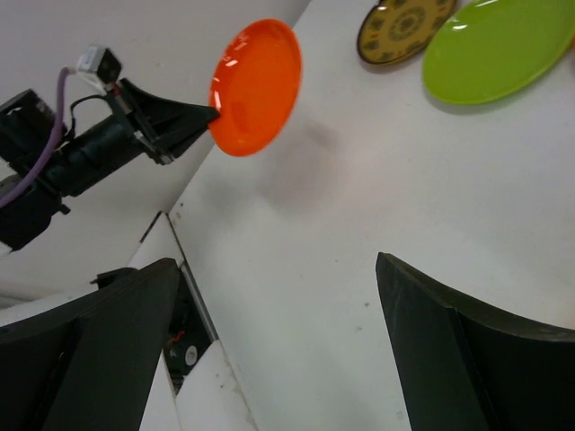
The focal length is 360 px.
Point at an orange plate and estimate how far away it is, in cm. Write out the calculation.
Position in the image: (254, 89)
Opposite edges: (235, 156), (274, 20)
Size in pixels = sqrt((274 - 235)**2 + (156 - 20)**2) = 141 px
Actual size ~ 14.6 cm
Depth = focal length * actual size / size in pixels = 360 * 14.6 / 141 = 37.3 cm
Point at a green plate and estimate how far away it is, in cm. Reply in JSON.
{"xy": [496, 45], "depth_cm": 37.9}
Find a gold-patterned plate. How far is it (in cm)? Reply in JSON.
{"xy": [398, 27], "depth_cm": 50.0}
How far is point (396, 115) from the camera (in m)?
0.448
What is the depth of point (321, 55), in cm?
61.3
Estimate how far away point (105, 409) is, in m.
0.091
